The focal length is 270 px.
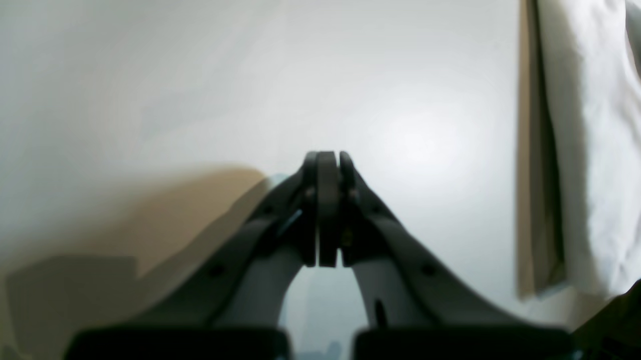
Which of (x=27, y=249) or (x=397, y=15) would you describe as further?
(x=397, y=15)

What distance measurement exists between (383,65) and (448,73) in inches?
1.92

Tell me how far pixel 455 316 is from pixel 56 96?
0.522 ft

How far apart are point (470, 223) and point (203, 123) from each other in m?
0.173

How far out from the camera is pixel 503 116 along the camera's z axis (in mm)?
192

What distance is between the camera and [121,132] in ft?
0.384

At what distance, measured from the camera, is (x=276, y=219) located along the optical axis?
82 mm

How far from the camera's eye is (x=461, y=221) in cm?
17.9

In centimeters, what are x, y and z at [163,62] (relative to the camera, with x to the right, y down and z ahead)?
(-7.3, -5.4, 12.2)

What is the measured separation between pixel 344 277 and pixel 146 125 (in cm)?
12.3

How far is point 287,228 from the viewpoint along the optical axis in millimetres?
83

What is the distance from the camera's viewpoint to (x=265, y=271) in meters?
0.075

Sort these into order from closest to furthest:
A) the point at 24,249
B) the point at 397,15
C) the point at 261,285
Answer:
the point at 261,285 < the point at 24,249 < the point at 397,15

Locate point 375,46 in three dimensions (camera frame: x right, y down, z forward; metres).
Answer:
(0.029, -0.079, 0.157)

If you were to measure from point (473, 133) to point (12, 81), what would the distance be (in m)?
0.236

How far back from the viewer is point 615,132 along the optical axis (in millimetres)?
209

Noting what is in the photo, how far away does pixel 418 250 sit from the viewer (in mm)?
71

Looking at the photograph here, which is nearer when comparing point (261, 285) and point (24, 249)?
point (261, 285)

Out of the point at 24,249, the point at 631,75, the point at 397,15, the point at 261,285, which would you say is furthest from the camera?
the point at 631,75

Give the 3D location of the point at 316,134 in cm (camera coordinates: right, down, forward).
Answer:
(-0.5, -2.6, 14.6)

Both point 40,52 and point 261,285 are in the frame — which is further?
point 40,52

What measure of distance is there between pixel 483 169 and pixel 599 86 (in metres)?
0.119

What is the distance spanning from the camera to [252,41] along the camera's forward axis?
0.442 feet
